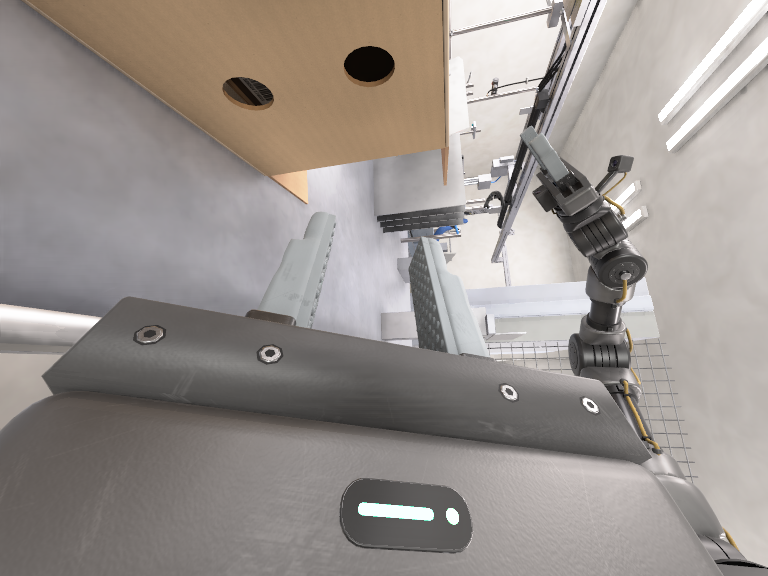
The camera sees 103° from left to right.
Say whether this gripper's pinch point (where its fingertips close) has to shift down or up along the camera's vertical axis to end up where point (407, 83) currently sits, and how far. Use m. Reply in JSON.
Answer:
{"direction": "up", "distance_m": 0.093}

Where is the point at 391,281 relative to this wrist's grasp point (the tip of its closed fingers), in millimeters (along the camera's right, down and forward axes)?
(26, 4, 716)

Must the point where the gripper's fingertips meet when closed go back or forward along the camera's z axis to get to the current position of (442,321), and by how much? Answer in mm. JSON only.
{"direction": "back", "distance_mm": 50}

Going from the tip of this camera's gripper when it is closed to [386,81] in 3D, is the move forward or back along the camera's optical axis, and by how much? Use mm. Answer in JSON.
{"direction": "forward", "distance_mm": 20}

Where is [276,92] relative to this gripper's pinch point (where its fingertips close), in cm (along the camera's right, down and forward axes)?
(-5.6, -8.9, 2.4)

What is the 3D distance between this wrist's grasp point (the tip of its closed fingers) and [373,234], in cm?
54.6

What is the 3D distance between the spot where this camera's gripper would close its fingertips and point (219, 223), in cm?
13.1

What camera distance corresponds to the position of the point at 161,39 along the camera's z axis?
13.8 cm

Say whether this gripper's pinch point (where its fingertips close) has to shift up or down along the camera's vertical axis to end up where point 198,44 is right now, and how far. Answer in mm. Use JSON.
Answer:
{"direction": "up", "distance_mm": 90}

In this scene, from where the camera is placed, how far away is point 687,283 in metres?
3.060

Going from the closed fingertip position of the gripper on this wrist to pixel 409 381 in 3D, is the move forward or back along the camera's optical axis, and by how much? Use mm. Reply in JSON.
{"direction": "back", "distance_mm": 89}

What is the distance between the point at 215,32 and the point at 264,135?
79mm

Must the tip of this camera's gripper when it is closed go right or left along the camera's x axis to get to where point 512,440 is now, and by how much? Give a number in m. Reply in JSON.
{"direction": "right", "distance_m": 0.029}

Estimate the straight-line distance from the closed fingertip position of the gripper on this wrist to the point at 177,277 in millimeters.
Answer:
121

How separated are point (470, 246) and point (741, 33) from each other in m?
4.261

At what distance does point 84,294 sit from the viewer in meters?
0.133

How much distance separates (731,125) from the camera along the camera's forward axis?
8.155 ft

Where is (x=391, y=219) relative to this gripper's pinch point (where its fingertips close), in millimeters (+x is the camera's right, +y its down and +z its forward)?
(22, -140, 577)

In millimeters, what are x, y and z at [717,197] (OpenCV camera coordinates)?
(2883, -782, 2658)

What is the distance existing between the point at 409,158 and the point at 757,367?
3.463 metres
